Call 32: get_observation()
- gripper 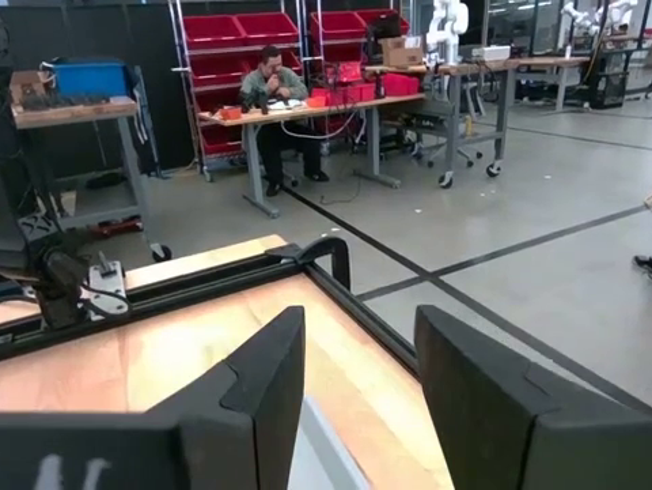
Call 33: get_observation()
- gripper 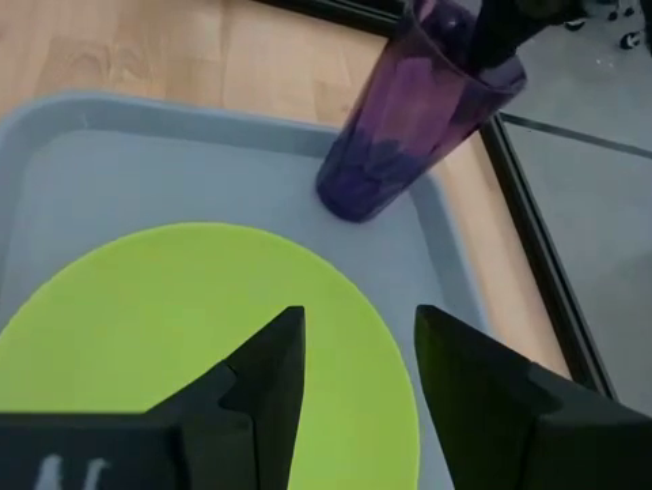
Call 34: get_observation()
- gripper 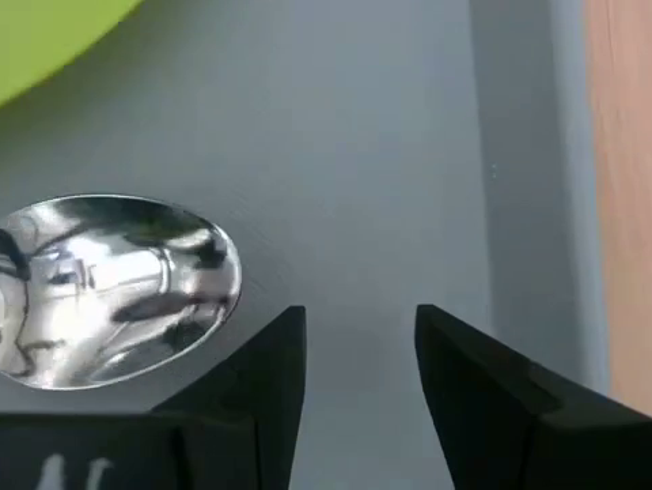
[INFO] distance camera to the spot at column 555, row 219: 14 cm.
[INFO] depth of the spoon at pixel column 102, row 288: 10 cm.
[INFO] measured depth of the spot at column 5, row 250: 9 cm.
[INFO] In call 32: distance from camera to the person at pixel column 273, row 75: 343 cm.
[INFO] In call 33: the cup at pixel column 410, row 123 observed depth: 28 cm.
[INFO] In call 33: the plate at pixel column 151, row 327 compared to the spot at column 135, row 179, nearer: The plate at pixel column 151, row 327.
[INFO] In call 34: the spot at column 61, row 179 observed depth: 10 cm.
